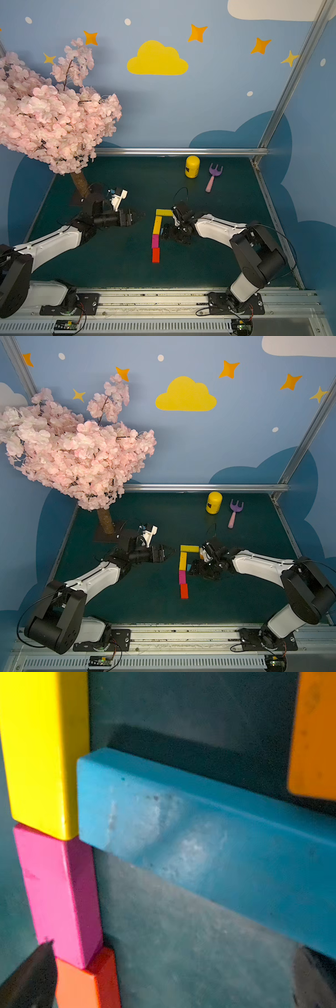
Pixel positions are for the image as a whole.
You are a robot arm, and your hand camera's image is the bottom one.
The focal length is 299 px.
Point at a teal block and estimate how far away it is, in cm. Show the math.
Position in the image: (244, 857)
Edge pixels: (210, 900), (270, 772)
Size in the image = sqrt((270 - 210)^2 + (900 - 772)^2) = 141 px
Actual size ≈ 3.8 cm
Distance = focal length * actual size / size in the image = 299 * 3.8 / 141 = 8.1 cm
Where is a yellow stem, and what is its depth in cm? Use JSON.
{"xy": [37, 682], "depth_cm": 9.3}
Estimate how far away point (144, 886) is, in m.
0.12
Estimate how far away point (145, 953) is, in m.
0.13
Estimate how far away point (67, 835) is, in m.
0.11
